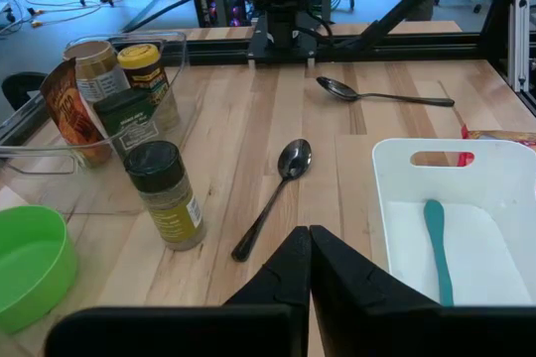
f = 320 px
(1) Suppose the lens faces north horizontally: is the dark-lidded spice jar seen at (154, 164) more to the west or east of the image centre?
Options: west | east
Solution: west
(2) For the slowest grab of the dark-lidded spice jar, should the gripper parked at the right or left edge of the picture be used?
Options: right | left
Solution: right
